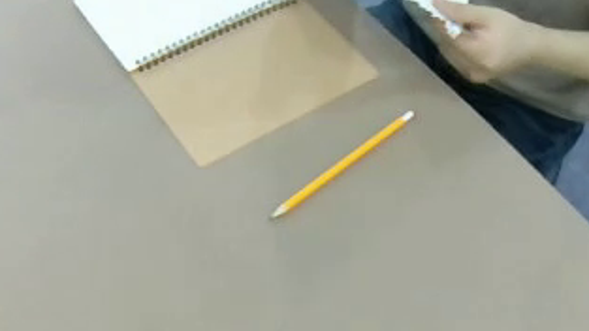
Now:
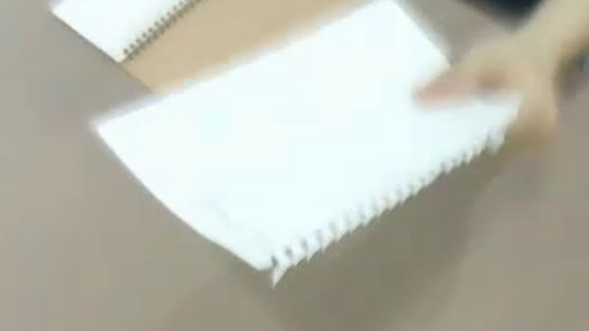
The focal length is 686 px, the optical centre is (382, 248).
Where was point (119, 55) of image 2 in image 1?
[130, 64]
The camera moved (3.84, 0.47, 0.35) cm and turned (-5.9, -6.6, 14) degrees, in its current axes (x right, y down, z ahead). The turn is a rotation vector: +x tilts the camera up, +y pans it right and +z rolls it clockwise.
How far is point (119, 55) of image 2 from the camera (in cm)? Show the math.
In image 1: (130, 64)
Lens distortion: too large to triangulate
Estimated depth ≈ 62.2 cm
